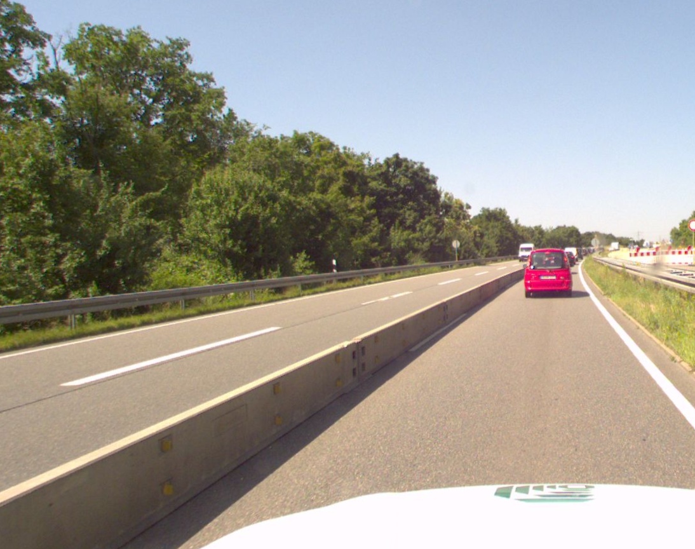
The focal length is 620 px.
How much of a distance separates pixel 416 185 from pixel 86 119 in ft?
116

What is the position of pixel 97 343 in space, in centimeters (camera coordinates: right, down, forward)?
(-434, 124, 1353)

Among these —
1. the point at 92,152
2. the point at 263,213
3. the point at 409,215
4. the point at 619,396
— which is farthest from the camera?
the point at 409,215

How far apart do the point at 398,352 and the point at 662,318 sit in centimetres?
454

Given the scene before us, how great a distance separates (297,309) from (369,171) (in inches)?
1900

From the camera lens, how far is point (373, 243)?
4984cm

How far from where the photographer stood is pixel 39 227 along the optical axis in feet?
70.2

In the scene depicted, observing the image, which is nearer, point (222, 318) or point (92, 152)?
point (222, 318)

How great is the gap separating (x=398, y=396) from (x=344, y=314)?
10.3 metres

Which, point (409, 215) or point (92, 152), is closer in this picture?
point (92, 152)

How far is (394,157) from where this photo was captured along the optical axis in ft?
222

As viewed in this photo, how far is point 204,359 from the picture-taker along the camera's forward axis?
1044 cm

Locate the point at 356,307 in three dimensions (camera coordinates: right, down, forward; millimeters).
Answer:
(420, 967, 19000)

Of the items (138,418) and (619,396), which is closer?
(619,396)

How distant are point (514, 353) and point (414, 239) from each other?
5270cm

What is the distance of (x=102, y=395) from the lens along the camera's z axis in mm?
8256

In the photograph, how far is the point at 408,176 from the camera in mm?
70402

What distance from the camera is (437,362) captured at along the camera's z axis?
8812mm

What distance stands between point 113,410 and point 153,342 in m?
5.96

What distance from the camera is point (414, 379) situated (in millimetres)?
7702

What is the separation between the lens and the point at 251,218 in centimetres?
3083

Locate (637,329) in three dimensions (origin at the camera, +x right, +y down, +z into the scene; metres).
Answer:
(5.47, 1.08, 10.82)

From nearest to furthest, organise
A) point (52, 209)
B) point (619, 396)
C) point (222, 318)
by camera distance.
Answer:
point (619, 396)
point (222, 318)
point (52, 209)
